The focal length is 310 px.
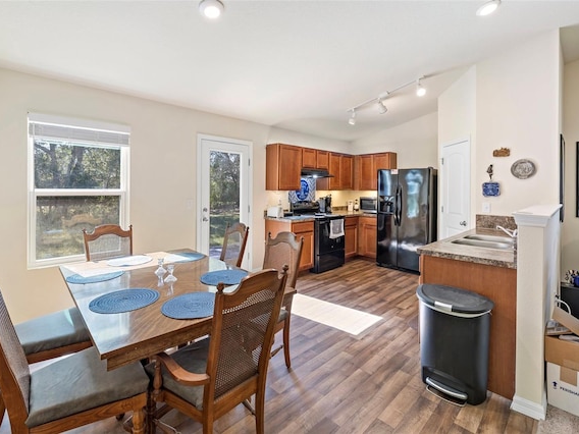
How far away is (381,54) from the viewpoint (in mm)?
2999

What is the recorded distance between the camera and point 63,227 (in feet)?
10.1

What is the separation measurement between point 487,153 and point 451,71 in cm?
107

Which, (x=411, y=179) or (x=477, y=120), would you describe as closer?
(x=477, y=120)

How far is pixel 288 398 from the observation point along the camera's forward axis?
2006 millimetres

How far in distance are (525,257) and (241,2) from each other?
2477 mm

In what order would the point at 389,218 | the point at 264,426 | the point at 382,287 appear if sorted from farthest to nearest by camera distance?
the point at 389,218
the point at 382,287
the point at 264,426

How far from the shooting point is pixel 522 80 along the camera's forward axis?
3191 mm

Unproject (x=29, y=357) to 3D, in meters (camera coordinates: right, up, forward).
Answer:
(-1.46, -0.79, 1.71)

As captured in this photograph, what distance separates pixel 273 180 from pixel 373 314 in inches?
99.1

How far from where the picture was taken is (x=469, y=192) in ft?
12.2

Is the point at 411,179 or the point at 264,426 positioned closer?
the point at 264,426

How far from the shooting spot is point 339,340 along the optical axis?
280 cm

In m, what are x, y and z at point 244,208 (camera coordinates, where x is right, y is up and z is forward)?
(-0.69, 0.13, 4.68)

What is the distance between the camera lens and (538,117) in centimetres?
311

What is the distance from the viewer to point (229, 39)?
2.50 meters

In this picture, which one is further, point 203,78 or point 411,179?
point 411,179

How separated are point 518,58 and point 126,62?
388 centimetres

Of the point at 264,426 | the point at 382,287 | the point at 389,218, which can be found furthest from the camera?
the point at 389,218

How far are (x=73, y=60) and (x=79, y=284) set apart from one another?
1951 millimetres

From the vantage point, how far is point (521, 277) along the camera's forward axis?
6.19ft

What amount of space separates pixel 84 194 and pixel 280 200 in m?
2.90

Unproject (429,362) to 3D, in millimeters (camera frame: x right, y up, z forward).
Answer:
(968, -1003, 2110)
